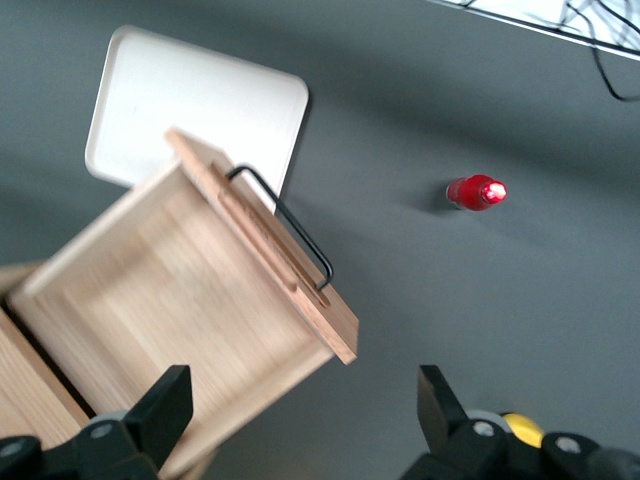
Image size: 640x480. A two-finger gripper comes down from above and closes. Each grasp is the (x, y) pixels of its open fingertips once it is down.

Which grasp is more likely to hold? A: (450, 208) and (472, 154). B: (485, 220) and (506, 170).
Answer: B

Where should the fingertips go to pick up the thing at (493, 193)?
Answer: [[469, 172], [500, 215]]

